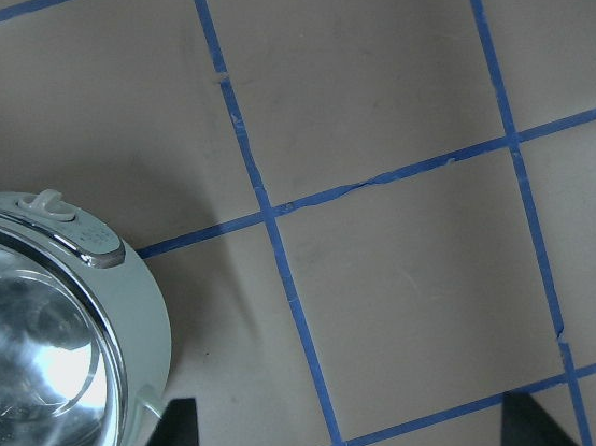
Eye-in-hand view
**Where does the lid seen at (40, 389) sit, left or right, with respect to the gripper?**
Left.

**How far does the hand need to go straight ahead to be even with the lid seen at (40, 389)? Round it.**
~26 cm.

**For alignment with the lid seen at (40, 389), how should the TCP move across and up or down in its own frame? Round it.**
24 cm left / 11 cm down.

